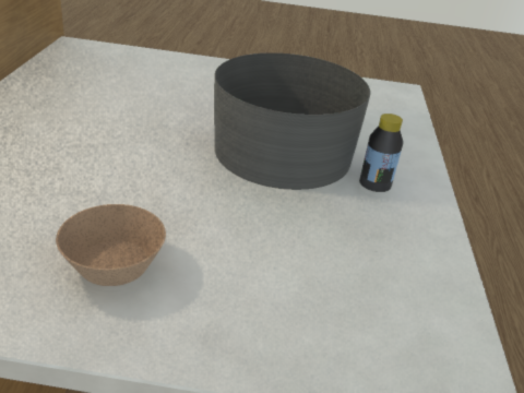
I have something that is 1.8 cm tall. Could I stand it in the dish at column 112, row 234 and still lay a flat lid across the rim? yes
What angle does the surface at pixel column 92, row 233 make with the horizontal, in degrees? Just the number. 63
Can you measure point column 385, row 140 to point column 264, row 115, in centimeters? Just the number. 17.0
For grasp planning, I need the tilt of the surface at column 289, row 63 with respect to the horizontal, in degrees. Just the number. 88
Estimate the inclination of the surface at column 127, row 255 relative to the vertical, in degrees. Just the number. 90
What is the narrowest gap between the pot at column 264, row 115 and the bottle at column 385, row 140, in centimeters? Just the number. 1.7
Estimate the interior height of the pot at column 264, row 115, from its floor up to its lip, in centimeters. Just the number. 11.5
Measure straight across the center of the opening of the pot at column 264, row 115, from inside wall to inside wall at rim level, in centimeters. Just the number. 22.1
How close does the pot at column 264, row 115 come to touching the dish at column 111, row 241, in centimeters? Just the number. 18.1
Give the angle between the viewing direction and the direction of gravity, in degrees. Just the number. 56
